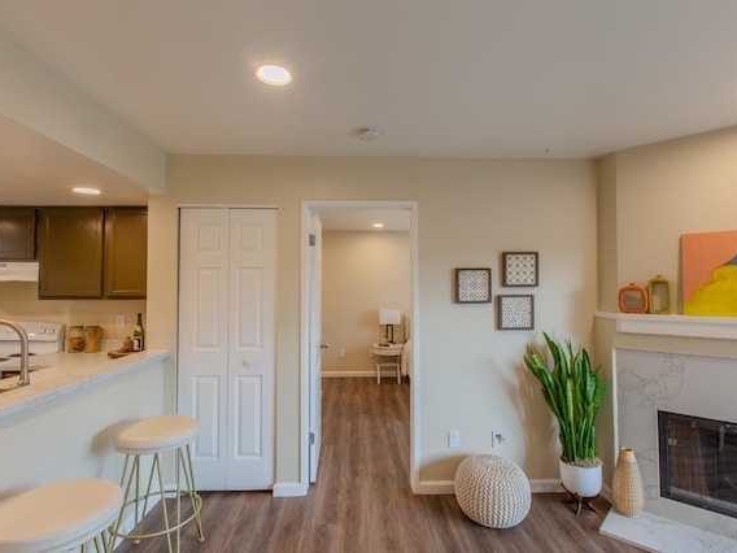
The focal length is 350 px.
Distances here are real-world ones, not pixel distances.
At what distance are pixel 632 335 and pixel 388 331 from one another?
382cm

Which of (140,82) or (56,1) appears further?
(140,82)

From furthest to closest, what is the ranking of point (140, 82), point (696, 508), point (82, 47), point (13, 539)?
point (696, 508), point (140, 82), point (82, 47), point (13, 539)

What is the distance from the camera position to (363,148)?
2461 millimetres

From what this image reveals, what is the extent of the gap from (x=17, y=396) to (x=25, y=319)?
229 cm

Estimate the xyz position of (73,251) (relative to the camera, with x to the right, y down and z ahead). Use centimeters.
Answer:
(-246, -21, 289)

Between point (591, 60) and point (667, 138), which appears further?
point (667, 138)

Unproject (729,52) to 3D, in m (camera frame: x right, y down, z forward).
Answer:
(1.49, -0.92, 1.45)

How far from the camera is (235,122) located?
2.06 metres

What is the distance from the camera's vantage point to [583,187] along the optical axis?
2654mm

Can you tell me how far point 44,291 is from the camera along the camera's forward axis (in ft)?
9.45

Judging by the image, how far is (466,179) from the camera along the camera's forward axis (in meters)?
2.64

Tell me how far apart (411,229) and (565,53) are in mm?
1408

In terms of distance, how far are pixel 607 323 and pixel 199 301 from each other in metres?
2.95

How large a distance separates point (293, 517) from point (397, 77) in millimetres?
2647

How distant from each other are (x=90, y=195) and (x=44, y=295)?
39.0 inches

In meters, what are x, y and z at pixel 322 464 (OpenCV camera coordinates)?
(-0.39, 1.59, 2.96)

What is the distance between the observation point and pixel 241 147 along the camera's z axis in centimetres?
244

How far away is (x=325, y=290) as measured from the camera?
5.88m

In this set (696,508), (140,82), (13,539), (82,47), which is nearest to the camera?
(13,539)

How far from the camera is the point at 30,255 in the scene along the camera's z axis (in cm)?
288

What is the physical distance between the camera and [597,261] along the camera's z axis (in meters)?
2.64

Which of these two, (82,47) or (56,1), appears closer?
(56,1)
